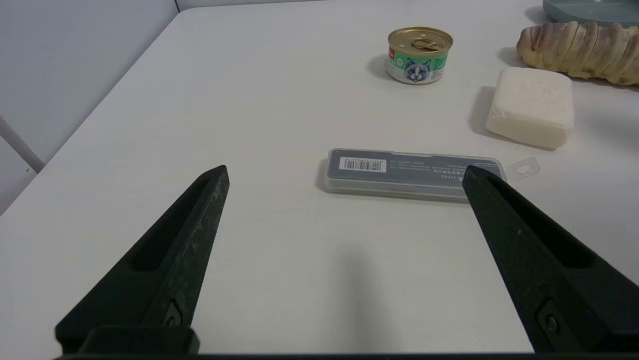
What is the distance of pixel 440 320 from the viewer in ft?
0.55

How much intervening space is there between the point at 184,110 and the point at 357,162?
0.20m

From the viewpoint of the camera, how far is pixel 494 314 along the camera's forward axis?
0.553 ft

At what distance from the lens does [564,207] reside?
0.22 meters

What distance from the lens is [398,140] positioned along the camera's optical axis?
0.27 m

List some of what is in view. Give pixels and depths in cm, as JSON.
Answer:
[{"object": "flat grey case", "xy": [414, 173], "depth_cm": 22.4}, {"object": "squat tin can", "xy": [419, 55], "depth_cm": 31.3}]

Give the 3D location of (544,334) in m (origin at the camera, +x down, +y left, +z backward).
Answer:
(0.036, -0.054, -0.076)

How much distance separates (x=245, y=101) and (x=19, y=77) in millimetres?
183

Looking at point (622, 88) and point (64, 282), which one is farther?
point (622, 88)

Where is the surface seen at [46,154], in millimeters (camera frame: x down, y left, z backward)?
(-24, 241, -281)

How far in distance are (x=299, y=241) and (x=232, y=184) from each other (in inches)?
2.98

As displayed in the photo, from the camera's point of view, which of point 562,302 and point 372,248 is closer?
point 562,302

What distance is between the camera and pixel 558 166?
243 millimetres

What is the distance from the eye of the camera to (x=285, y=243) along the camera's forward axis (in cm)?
20.7

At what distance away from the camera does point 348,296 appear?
180 millimetres

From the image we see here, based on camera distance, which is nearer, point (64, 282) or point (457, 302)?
point (457, 302)

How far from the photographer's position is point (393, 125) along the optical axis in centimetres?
28.9

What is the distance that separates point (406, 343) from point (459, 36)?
398 millimetres
